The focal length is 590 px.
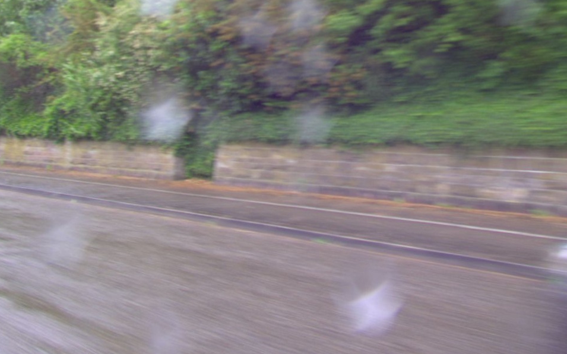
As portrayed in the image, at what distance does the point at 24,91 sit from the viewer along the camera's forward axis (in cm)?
1962

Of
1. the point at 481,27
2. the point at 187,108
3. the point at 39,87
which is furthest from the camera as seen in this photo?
the point at 39,87

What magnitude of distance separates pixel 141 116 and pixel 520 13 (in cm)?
963

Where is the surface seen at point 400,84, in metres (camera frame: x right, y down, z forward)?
(2.17, -1.66, 10.74)

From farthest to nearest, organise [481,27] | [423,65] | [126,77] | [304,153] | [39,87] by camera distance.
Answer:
[39,87]
[126,77]
[304,153]
[423,65]
[481,27]

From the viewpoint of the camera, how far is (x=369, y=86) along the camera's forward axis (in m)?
11.1

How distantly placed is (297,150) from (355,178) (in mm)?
1472

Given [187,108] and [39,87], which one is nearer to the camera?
[187,108]

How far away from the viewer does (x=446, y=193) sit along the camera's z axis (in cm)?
956

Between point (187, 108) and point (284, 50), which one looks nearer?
point (284, 50)

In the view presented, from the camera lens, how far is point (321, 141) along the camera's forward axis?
1130 centimetres

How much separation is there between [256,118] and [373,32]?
10.5 ft

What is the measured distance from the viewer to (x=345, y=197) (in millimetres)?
10967

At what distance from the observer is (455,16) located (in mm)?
9010

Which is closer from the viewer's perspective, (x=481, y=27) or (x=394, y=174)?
(x=481, y=27)

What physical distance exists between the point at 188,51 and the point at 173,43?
1313 millimetres

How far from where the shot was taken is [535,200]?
861 cm

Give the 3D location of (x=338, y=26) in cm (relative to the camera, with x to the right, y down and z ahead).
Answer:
(101, -267, 1059)

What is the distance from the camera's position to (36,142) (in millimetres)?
19450

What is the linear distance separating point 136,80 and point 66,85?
529 centimetres

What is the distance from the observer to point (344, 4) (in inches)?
429

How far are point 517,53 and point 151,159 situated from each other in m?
9.60

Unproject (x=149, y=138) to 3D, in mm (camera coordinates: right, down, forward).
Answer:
(-3322, -949, 14957)
